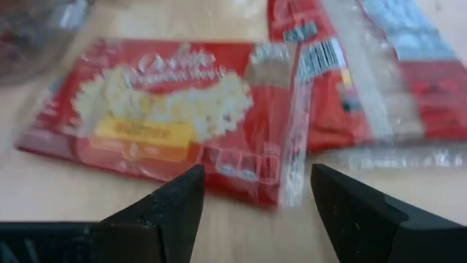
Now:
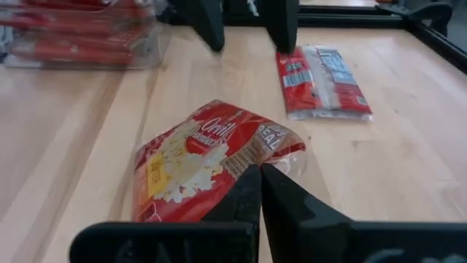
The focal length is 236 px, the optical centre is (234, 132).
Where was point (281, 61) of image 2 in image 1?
[275, 23]
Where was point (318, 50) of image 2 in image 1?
out of view
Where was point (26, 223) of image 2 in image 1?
out of view
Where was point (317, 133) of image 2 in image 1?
hidden
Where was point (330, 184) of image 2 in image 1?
out of view
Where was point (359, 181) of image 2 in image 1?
out of view
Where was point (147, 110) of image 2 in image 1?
out of view
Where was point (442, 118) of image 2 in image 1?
out of view
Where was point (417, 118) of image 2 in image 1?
out of view
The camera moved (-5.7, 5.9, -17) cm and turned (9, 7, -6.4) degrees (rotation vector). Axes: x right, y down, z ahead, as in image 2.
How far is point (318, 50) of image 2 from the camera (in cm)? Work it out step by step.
In image 1: out of view, so can't triangulate
Depth ≈ 37.6 cm
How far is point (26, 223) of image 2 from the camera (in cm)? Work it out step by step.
In image 1: out of view, so can't triangulate
Depth ≈ 18.6 cm
